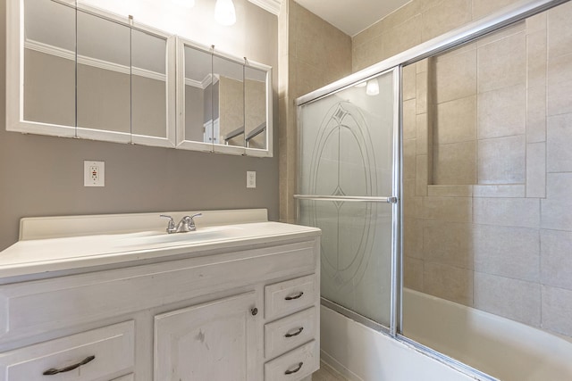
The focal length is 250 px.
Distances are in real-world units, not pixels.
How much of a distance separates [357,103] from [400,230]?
781 mm

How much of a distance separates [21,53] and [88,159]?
47cm

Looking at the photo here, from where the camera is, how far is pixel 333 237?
171cm

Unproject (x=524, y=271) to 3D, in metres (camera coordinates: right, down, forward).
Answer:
(1.41, 0.48, 1.50)

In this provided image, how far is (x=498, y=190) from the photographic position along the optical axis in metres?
1.60

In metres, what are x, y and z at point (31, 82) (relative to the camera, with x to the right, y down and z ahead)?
(-1.06, -0.45, 1.06)

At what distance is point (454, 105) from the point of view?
6.01ft

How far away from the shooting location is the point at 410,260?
202 cm

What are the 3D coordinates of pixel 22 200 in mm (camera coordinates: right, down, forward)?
(-1100, 41, 1061)

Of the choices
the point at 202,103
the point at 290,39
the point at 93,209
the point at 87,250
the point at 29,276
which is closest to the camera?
the point at 29,276

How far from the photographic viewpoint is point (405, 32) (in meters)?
1.97

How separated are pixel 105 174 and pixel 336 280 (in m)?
1.45

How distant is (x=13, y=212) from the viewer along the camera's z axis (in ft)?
3.43

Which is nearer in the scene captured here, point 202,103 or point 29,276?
point 29,276

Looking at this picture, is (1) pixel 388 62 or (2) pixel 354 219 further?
(2) pixel 354 219

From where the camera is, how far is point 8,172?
1039mm

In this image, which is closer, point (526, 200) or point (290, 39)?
point (526, 200)

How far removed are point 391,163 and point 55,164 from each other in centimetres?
156

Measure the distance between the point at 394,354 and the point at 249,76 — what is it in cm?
179

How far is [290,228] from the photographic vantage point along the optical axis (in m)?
1.35

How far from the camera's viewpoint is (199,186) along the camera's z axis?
1.50 m

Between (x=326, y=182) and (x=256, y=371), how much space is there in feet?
3.68

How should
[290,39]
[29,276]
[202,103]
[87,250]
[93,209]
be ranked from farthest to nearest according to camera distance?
[290,39], [202,103], [93,209], [87,250], [29,276]
